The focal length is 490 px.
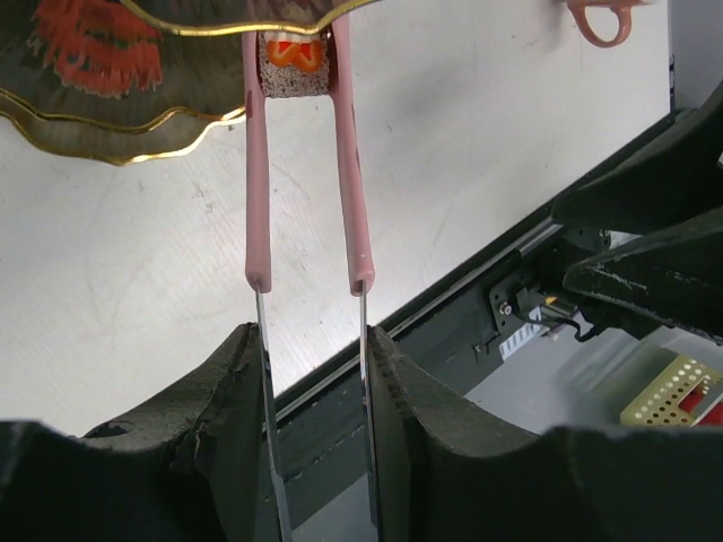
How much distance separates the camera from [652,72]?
0.592 meters

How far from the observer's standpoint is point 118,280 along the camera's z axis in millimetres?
345

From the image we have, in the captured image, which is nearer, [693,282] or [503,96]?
[693,282]

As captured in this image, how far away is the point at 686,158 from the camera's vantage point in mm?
309

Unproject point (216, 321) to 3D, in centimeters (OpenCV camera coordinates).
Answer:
(-12.0, 4.2, 39.7)

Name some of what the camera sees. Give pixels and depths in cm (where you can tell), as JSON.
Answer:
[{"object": "small cake", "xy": [293, 68], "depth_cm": 16.3}, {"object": "pinkish cup", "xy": [609, 16]}]

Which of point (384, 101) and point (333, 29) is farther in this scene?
point (384, 101)

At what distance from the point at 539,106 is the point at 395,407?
0.498 meters

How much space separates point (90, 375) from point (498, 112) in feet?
1.419

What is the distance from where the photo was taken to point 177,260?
36.5cm

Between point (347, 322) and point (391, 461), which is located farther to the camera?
point (347, 322)

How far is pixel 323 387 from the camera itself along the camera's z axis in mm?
486

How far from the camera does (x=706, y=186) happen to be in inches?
12.27

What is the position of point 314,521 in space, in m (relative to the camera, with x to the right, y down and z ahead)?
(-0.053, 0.278, 0.537)

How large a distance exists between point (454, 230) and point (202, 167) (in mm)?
263

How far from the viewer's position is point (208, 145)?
0.351 meters

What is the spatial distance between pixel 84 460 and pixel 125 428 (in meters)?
0.032

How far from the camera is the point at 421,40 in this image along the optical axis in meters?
0.419
